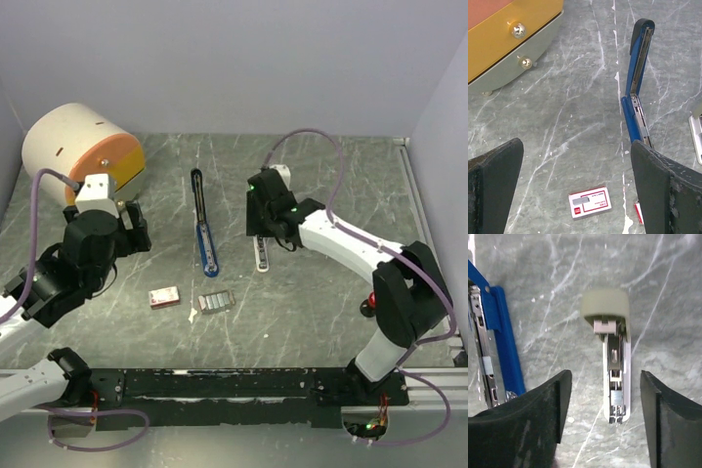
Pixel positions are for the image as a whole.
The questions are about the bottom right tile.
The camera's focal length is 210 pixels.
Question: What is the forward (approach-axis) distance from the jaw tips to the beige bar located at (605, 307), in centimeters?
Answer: ~1.0 centimeters

